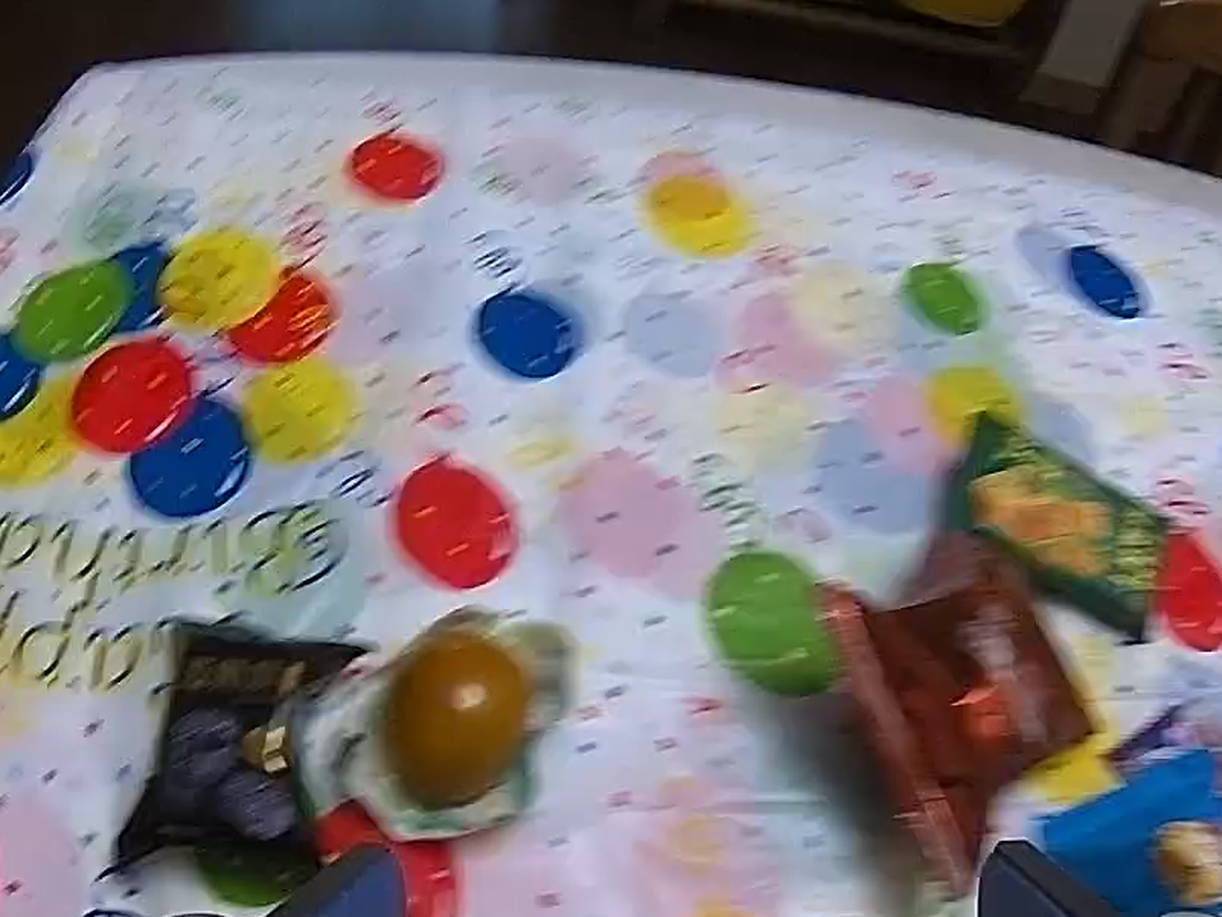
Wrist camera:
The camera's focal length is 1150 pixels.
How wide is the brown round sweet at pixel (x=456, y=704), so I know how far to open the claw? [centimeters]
3.6 cm
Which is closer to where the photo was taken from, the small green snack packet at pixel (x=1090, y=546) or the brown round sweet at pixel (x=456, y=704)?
the brown round sweet
